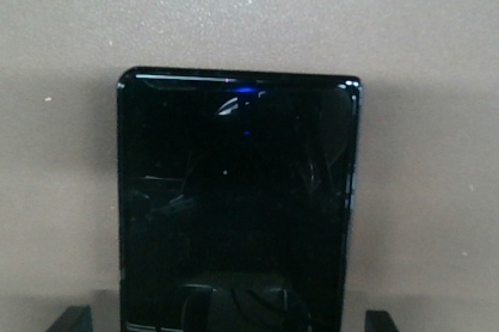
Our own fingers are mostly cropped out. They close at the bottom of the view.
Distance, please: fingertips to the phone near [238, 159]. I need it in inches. 2.5
